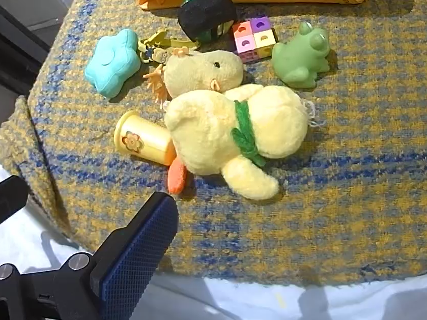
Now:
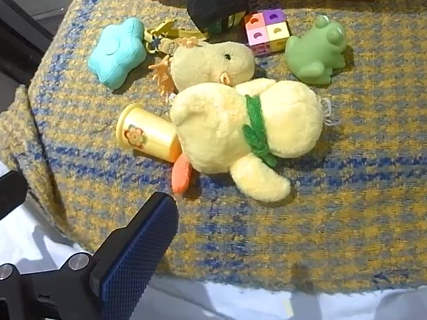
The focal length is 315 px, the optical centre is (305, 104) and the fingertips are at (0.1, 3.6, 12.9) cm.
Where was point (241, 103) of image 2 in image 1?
[231, 108]
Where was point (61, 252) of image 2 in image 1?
[63, 251]
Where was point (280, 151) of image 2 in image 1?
[267, 152]
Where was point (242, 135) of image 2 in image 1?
[232, 137]
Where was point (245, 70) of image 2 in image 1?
[234, 76]
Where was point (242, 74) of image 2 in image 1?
[231, 80]
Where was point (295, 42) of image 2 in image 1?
[281, 49]
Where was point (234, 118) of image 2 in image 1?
[224, 122]
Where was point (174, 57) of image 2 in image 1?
[167, 66]
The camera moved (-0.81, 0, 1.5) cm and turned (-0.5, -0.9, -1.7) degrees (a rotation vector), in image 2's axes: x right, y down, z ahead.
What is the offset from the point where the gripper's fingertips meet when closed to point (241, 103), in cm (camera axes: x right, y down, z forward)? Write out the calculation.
Same point in image 1: (231, 108)
Lens distortion: small
With the camera's turn undone = (231, 108) rotated by (0.5, 0.9, 1.7) degrees = (236, 103)
Shift in x = 236 - 241 = -5 px, too small to triangulate
Depth ≈ 22.7 cm
Right of the camera = (x - centre x) * depth / focal length = (241 - 305) * 22.7 / 315 = -4.6 cm
Down from the camera = (y - centre y) * depth / focal length = (103 - 104) * 22.7 / 315 = -0.1 cm
From the fingertips = (right, down, depth) - fingertips = (-4.6, -0.1, 22.7) - (0.1, 3.6, 12.9) = (-4.7, -3.7, 9.8) cm
Between the fingers? no
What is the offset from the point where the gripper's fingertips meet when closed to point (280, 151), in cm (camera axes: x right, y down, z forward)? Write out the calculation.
Same point in image 1: (267, 152)
Lens distortion: small
With the camera's turn undone = (267, 152) rotated by (0.5, 0.9, 1.7) degrees = (271, 148)
Shift in x = 271 - 280 = -9 px, too small to triangulate
Depth ≈ 22.6 cm
Right of the camera = (x - centre x) * depth / focal length = (280 - 305) * 22.6 / 315 = -1.8 cm
Down from the camera = (y - centre y) * depth / focal length = (151 - 104) * 22.6 / 315 = 3.4 cm
From the fingertips = (right, down, depth) - fingertips = (-1.8, 3.4, 22.6) - (0.1, 3.6, 12.9) = (-1.9, -0.2, 9.7) cm
Between the fingers? no
